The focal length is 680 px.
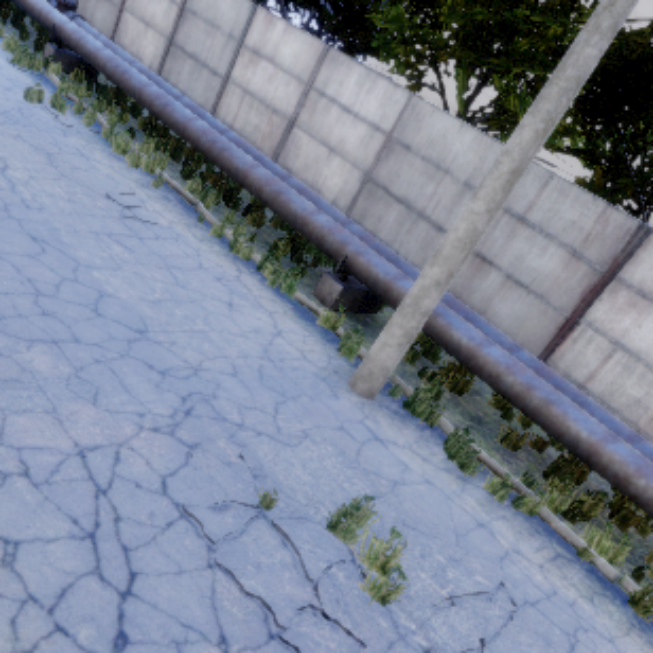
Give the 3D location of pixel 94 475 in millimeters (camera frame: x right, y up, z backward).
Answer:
(-2142, -1364, -5880)

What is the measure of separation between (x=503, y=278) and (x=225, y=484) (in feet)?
31.0

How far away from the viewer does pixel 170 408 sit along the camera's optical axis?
24.9 feet

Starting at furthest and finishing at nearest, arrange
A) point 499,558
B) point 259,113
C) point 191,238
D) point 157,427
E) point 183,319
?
point 259,113
point 191,238
point 183,319
point 499,558
point 157,427

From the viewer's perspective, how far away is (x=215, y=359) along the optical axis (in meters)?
9.26

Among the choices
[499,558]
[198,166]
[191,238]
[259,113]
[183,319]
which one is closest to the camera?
[499,558]

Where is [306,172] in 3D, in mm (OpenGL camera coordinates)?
(-661, 3656, -18105)

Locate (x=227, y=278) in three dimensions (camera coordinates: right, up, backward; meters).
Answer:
(-1.81, 0.79, -12.28)

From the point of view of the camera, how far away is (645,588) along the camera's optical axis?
356 inches

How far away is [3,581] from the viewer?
4.35 m

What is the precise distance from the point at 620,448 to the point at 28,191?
9.95 m

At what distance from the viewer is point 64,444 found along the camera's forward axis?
605cm

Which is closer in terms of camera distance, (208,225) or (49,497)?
(49,497)

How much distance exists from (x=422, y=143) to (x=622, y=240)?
470 cm

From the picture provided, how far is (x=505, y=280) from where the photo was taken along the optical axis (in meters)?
14.8

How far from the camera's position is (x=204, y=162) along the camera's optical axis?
62.3ft

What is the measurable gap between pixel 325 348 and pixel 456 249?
2826 millimetres

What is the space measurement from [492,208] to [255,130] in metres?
10.9

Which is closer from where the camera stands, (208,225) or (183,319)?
(183,319)

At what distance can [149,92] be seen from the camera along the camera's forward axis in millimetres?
17265

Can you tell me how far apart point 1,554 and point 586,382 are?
1165cm

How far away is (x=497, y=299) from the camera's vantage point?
1484 centimetres

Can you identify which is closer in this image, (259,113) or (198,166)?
(198,166)
